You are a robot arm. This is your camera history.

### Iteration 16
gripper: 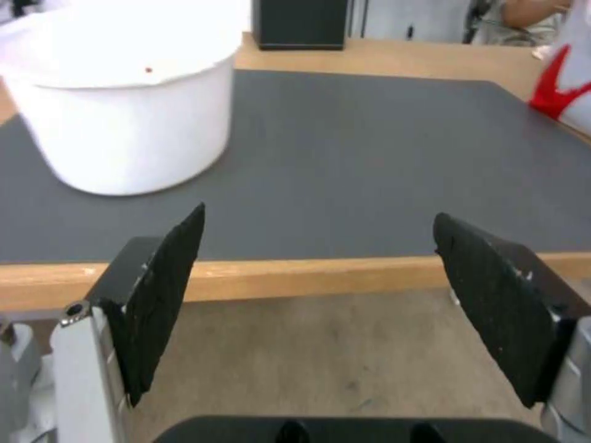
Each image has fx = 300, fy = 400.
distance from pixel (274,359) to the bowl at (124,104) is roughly 36.3in
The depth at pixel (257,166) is 13.3in.
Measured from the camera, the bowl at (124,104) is 9.2in away.

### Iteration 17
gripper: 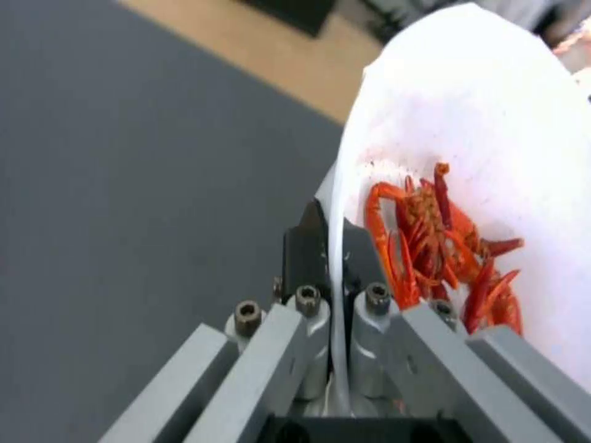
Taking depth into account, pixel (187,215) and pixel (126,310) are 3.8in apart.
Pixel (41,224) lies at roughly 9.9in from the camera.
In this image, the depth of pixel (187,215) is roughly 12.9in.
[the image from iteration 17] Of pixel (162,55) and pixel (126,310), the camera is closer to pixel (126,310).
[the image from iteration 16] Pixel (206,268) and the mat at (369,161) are 8.5in apart.
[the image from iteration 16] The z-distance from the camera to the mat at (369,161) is 14.2in.
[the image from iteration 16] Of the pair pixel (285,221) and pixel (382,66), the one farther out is pixel (382,66).
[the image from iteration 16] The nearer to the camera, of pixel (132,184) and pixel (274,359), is pixel (132,184).
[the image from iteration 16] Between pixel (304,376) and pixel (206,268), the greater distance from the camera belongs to pixel (304,376).
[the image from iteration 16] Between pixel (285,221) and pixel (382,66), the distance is 18.4in.
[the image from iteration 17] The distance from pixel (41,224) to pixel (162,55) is 8.7in.
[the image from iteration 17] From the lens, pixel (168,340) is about 10.7in away.
